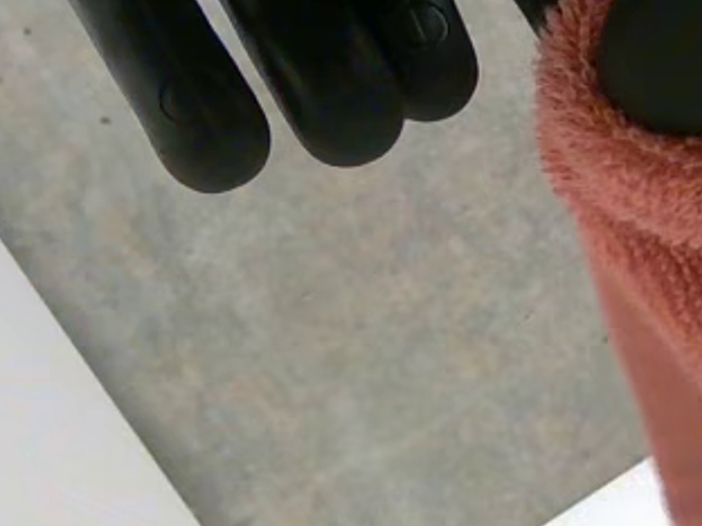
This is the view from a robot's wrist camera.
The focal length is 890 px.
Looking at this photo, what's the depth of pixel (111, 187), in inches? Tell me briefly.
28.6 inches, roughly.
From the camera, how far is pixel (273, 205), in inches? Tell me briefly.
Pixel (273, 205) sits about 28.1 inches away.
What's the camera depth reading for pixel (262, 257), in inches? Tell me briefly.
28.4 inches or so.
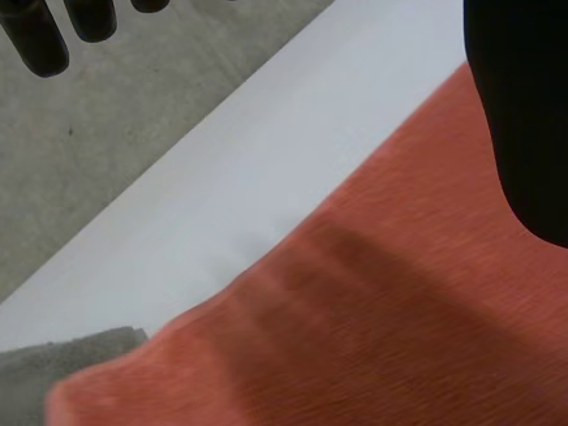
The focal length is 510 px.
Looking at this photo, what's the depth of pixel (280, 82), in inches? Tell me briefly.
22.4 inches, roughly.
From the camera, how far is pixel (312, 5), in inches? Tell me briefly.
Pixel (312, 5) sits about 27.4 inches away.
What's the camera depth reading for pixel (250, 134), in inches? Tell me briefly.
19.9 inches or so.
